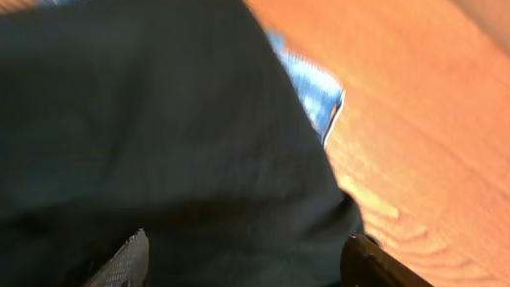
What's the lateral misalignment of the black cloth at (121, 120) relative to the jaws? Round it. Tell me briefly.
Approximately 0.08 meters to the left.
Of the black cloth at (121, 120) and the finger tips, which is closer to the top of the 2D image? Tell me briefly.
The black cloth at (121, 120) is nearer the top of the 2D image than the finger tips.
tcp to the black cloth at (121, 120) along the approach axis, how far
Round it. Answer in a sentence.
The black cloth at (121, 120) is 0.12 meters ahead.
